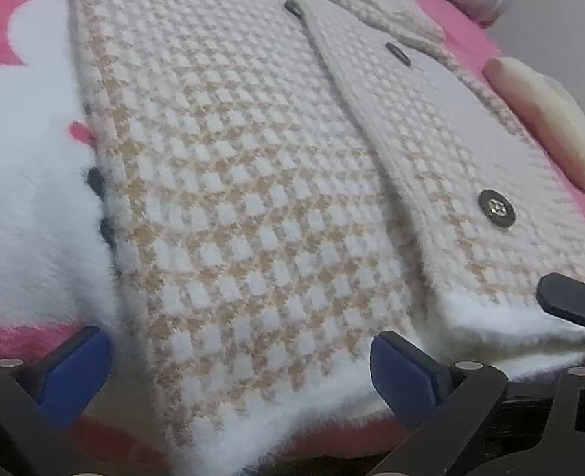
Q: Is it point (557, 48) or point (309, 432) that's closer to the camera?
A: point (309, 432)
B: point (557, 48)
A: A
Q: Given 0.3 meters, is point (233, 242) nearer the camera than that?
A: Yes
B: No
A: A
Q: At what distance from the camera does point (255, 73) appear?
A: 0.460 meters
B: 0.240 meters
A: B
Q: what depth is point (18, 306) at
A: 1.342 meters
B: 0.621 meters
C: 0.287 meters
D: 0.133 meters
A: D
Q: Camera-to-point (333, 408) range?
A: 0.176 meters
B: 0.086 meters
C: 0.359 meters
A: A
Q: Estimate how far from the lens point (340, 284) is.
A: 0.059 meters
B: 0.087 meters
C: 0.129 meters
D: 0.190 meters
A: D
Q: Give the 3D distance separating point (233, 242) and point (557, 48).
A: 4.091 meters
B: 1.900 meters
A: B
